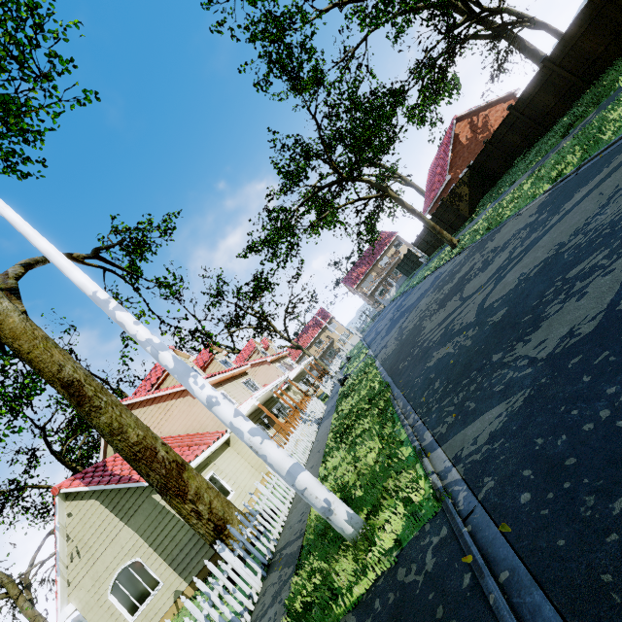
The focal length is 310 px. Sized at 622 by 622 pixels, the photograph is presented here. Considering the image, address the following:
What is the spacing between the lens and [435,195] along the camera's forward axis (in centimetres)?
3462

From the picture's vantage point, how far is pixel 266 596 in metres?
5.09

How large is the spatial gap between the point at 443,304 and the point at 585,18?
12.4 meters

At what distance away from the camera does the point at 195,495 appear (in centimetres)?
839

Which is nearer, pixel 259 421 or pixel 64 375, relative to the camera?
pixel 64 375

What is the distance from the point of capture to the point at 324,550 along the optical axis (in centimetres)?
443

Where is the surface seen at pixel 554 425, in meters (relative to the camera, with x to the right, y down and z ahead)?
(1.98, 0.93, 2.53)

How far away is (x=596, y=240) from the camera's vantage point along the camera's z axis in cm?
410

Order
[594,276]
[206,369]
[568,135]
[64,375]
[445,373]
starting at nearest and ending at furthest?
1. [594,276]
2. [445,373]
3. [64,375]
4. [568,135]
5. [206,369]

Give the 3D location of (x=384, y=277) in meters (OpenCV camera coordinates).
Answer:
(13.99, -6.39, 59.28)

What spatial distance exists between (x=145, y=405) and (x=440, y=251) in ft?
82.4

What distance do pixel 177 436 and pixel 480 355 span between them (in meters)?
16.5

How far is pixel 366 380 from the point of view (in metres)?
12.1

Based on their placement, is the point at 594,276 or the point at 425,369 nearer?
the point at 594,276

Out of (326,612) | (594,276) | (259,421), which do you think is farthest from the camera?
(259,421)

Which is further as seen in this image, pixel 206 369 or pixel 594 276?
pixel 206 369

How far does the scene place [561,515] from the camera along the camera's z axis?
1972 millimetres

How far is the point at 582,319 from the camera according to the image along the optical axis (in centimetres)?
319

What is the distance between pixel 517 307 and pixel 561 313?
124cm

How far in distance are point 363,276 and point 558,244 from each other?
179 ft

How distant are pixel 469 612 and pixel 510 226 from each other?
10.1m

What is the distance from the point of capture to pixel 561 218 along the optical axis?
5.97 meters

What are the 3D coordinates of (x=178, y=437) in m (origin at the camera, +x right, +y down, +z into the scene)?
(-6.95, 6.65, 16.30)
